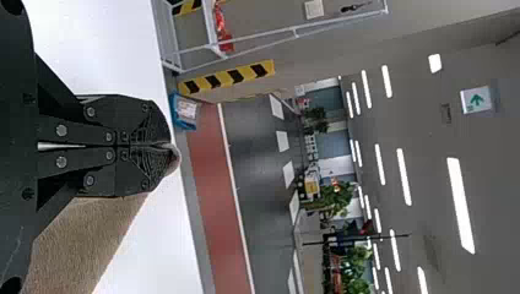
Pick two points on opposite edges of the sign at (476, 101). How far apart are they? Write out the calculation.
True span ≈ 23.1 cm
Opposite edges: (474, 88), (479, 112)
Apparent span = √((479 − 474)² + (112 − 88)²) = 25 px
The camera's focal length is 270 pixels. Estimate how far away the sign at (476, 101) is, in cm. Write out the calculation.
Depth = focal length × true span ÷ apparent span = 270 × 23.1 ÷ 25 = 249.5 cm
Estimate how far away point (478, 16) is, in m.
1.65
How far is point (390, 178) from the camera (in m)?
7.24
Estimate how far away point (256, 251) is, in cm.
348.1
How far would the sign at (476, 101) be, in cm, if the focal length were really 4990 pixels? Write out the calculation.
Depth = focal length × true span ÷ apparent span = 4990 × 23.1 ÷ 25 = 4610.8 cm
